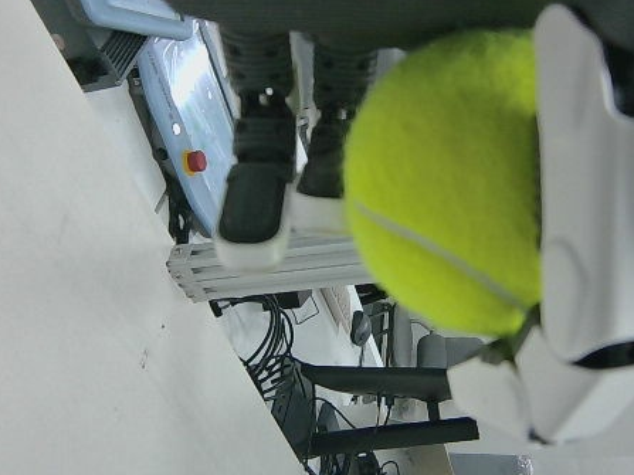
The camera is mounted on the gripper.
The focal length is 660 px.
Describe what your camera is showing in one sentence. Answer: A black and white robotic hand is holding a yellow-green tennis ball near a pale surface, with a metal profile, cables and a blue-grey device with a red button in the background.
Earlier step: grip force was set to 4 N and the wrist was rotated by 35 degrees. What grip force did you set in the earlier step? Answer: The grip force was set to 4 N.
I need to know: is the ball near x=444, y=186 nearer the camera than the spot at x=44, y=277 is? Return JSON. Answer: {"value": true}
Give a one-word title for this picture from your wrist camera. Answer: Grasp
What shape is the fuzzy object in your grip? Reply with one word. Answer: Round
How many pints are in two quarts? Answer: Four pints
